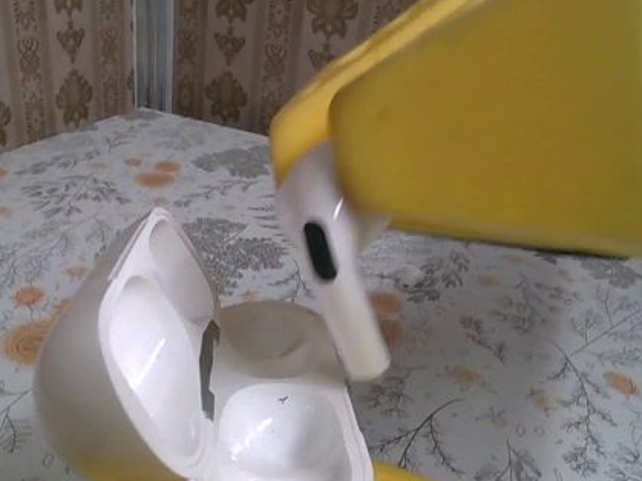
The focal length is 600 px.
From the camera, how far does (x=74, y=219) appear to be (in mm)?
504

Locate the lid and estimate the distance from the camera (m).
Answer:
(123, 365), 0.064 m

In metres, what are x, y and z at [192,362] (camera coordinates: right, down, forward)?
(-0.017, 0.016, 0.079)

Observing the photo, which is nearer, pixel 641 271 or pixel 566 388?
pixel 566 388

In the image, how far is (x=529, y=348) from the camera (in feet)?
1.392

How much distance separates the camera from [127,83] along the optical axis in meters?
0.850

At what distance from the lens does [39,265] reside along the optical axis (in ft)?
1.410

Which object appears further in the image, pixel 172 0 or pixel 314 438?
pixel 172 0

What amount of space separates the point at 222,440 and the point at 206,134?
722 millimetres

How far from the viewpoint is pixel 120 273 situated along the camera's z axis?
2.83 inches

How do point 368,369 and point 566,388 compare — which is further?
point 566,388

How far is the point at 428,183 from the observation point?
2.80 inches

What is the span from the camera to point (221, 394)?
0.259 feet

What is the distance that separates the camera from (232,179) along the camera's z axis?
633mm

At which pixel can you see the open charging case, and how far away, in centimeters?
(273,472), 6.9 centimeters

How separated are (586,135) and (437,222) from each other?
0.018 m

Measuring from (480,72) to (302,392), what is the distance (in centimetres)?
4.6

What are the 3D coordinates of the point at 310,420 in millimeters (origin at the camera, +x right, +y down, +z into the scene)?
(-1, 23, 77)

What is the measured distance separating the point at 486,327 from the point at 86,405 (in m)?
0.414
